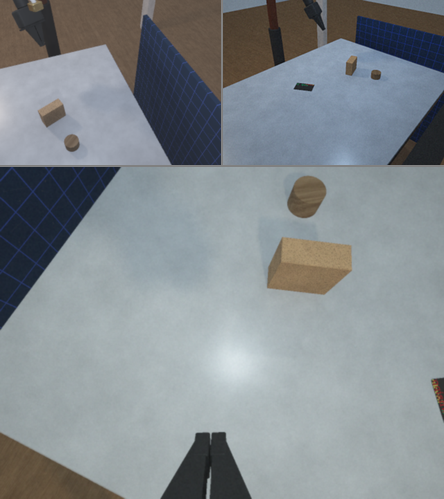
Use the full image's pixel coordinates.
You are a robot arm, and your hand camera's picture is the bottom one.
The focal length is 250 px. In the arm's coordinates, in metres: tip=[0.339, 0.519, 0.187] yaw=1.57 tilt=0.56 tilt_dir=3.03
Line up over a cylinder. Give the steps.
Cylinder: pixel (306, 197)
Going straight down, the gripper lands at: (210, 418)
Gap right in the image ≈ 0.138 m
Gap up in the image ≈ 0.297 m
Image right, in the arm's axes = (cos(yaw), sin(yaw)) = (cos(1.57), sin(1.57)) = (0.001, 1.000)
Image up, in the arm's axes = (-sin(yaw), cos(yaw)) = (-1.000, 0.001)
Move = gap right * image right + gap up * image up = 0.138 * (0.001, 1.000) + 0.297 * (-1.000, 0.001) = (-0.297, 0.138) m
New position = tip + move = (0.339, 0.519) + (-0.297, 0.138) = (0.042, 0.657) m
Distance to move = sqrt((-0.297)^2 + 0.138^2) = 0.327 m
Lined up before moving (within 0.02 m)? 0.327 >= 0.02, so no
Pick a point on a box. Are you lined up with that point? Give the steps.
Box: pixel (309, 266)
Going straight down, the gripper lands at: (210, 418)
Gap right in the image ≈ 0.113 m
Gap up in the image ≈ 0.167 m
Image right, in the arm's axes = (cos(yaw), sin(yaw)) = (cos(1.57), sin(1.57)) = (0.001, 1.000)
Image up, in the arm's axes = (-sin(yaw), cos(yaw)) = (-1.000, 0.001)
Move = gap right * image right + gap up * image up = 0.113 * (0.001, 1.000) + 0.167 * (-1.000, 0.001) = (-0.167, 0.113) m
New position = tip + move = (0.339, 0.519) + (-0.167, 0.113) = (0.172, 0.632) m
Distance to move = sqrt((-0.167)^2 + 0.113^2) = 0.202 m
Lined up (within 0.02 m)? 0.202 >= 0.02, so no
